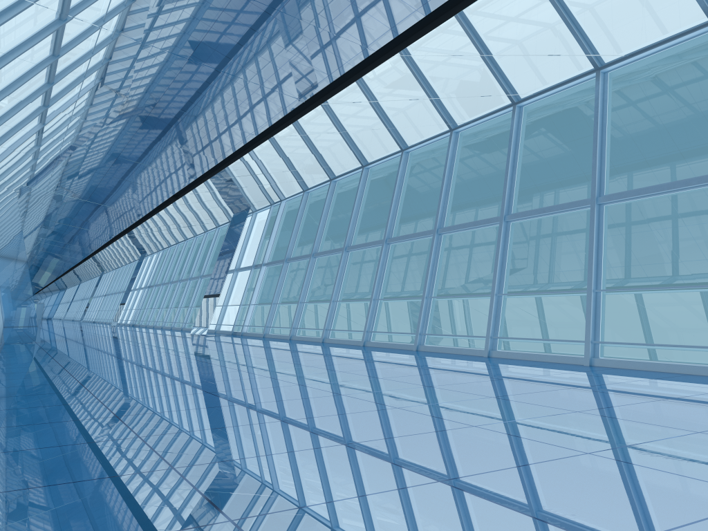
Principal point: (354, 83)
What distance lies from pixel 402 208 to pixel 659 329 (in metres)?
25.1

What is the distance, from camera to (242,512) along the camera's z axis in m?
2.38

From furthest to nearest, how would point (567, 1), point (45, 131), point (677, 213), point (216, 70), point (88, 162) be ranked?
point (677, 213), point (88, 162), point (45, 131), point (216, 70), point (567, 1)

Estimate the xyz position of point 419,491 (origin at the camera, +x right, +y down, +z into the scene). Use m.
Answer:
(0.29, 1.82, 2.60)

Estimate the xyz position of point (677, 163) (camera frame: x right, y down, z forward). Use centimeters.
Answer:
(2971, 738, 5370)

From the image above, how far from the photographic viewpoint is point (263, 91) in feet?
27.5

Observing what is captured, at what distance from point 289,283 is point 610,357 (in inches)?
1086

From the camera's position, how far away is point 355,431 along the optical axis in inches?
154

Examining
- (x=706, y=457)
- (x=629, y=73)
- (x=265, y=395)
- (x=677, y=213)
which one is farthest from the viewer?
(x=629, y=73)

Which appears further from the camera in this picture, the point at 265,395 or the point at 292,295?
the point at 292,295

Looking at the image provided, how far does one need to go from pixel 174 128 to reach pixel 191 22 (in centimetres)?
403

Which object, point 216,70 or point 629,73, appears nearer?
point 216,70

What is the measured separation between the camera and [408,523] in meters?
2.22

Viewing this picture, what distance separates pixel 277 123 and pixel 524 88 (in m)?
4.32

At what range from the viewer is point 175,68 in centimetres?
811

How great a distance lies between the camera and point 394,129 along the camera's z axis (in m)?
11.7

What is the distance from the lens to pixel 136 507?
247 cm

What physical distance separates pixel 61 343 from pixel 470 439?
16.3 m

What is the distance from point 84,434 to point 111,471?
1.16m

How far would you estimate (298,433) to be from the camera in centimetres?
388

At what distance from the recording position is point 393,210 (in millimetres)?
14099

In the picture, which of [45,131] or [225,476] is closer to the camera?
[225,476]

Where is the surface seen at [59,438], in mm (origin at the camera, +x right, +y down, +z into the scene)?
(-1947, 2348, 3873)
